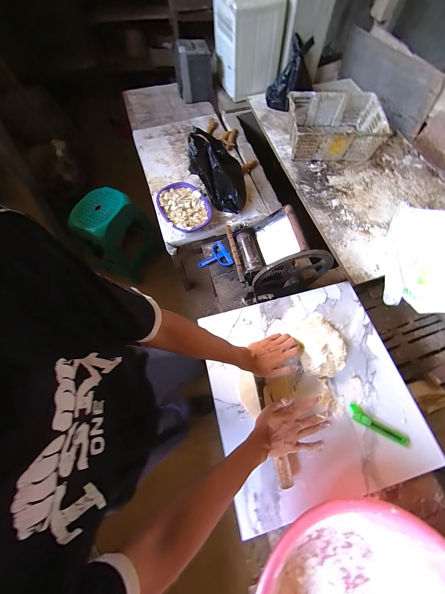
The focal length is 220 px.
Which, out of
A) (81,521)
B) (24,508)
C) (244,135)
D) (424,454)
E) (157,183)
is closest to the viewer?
(24,508)

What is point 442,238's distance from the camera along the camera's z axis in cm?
80.2

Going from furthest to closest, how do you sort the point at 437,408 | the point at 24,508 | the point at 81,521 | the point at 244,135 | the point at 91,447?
the point at 244,135 → the point at 437,408 → the point at 91,447 → the point at 81,521 → the point at 24,508

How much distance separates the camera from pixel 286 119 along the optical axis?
1.320 metres

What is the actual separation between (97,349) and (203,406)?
114.2 centimetres

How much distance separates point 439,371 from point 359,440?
669 mm

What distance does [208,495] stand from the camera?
1.189ft

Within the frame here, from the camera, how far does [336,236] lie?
39.09 inches

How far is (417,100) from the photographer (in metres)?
1.089

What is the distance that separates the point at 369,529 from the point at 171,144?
5.760 ft

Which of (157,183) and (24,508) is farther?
(157,183)

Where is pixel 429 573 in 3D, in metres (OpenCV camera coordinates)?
(0.381, 0.501, 0.400)

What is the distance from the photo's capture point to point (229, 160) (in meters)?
0.982

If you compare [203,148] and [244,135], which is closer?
[203,148]

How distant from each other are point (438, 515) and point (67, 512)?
2.427ft

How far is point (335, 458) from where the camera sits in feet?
1.724

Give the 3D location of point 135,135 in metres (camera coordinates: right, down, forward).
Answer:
(-0.537, -1.026, 1.383)

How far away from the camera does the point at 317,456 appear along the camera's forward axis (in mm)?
529

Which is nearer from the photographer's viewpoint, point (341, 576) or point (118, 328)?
point (118, 328)

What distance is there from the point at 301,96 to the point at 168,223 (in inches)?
39.66

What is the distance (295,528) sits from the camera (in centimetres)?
40.2

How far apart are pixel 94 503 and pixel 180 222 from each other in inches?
36.99

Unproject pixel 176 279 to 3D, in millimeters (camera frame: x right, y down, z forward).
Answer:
(-309, -130, 1533)
